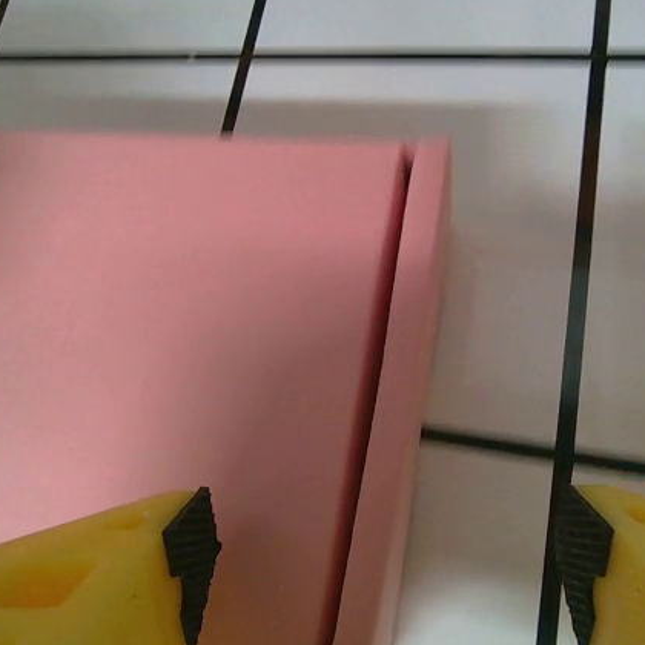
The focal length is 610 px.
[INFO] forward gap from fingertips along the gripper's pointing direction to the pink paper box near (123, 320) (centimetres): 3
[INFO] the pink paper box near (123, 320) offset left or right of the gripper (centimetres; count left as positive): 5
